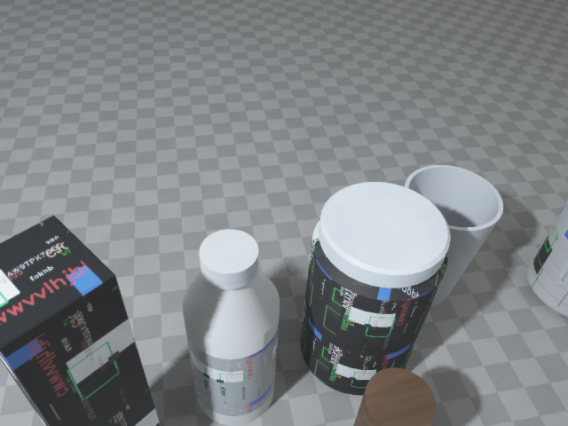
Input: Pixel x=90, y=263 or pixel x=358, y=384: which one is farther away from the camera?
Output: pixel x=358, y=384
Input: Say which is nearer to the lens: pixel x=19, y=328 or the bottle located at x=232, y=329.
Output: pixel x=19, y=328
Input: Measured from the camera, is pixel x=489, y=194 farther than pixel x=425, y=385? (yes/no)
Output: yes
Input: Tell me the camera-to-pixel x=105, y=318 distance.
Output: 19.9 centimeters
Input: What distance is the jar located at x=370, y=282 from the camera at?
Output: 27.3 centimeters
